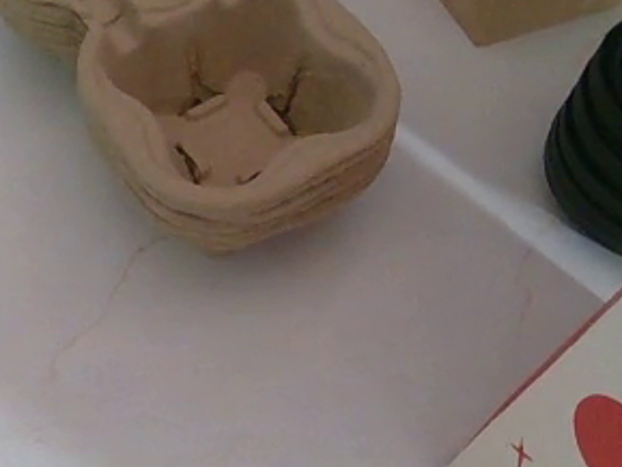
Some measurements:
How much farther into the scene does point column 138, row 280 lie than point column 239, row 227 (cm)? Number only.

4.4

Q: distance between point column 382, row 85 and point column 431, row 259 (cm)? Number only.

8.2

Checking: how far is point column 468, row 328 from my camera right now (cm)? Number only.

34.2

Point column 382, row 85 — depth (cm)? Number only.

31.2

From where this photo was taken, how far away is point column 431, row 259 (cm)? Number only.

35.7

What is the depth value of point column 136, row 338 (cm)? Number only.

32.1

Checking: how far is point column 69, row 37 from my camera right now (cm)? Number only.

33.1

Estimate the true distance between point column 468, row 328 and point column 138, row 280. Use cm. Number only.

13.2

